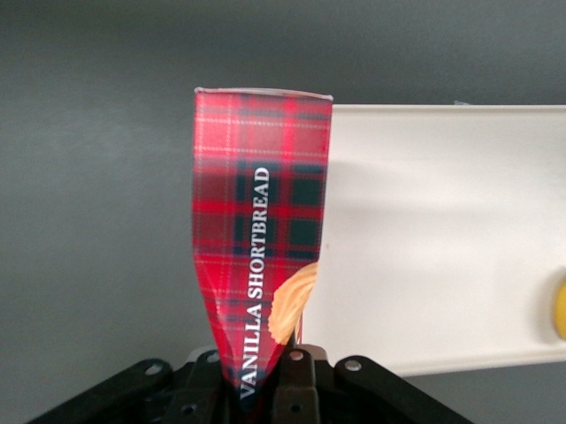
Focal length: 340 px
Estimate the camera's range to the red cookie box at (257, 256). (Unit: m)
Around 0.100 m.
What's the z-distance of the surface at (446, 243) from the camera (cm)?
Around 34.6 cm.
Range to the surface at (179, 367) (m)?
Around 0.335 m.
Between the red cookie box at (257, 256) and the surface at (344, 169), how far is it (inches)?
Around 9.4 in.
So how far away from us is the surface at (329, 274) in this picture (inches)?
Around 13.2 in.
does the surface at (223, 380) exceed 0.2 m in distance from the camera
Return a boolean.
False
